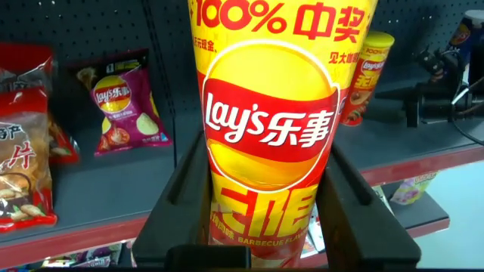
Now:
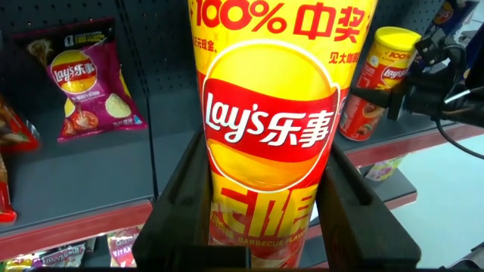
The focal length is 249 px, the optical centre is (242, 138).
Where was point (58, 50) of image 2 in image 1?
[101, 76]
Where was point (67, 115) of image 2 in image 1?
[104, 132]
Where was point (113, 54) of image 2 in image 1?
[146, 78]
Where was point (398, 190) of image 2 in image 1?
[427, 215]
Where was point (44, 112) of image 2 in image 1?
[85, 130]
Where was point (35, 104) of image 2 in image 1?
[78, 123]
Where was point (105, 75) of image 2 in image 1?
[138, 97]
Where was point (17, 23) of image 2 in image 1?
[71, 55]
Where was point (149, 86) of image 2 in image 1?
[175, 107]
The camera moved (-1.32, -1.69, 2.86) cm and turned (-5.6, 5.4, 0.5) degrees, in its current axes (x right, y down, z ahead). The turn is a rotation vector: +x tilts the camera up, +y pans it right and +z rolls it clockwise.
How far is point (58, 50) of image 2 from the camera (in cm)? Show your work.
Same point in image 1: (101, 76)
Lens distortion: small
With the camera's turn undone = (101, 76) rotated by (5.6, -5.4, -0.5) degrees = (62, 46)
Shift in x = 62 − 58 = 4 px, too small to triangulate
Depth by eye ≈ 43.9 cm
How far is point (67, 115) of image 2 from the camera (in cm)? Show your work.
Same point in image 1: (104, 132)
Lens distortion: small
With the camera's turn undone = (104, 132) rotated by (5.6, -5.4, -0.5) degrees = (70, 108)
Shift in y = 108 − 115 = -7 px, too small to triangulate
Depth by eye ≈ 46.9 cm
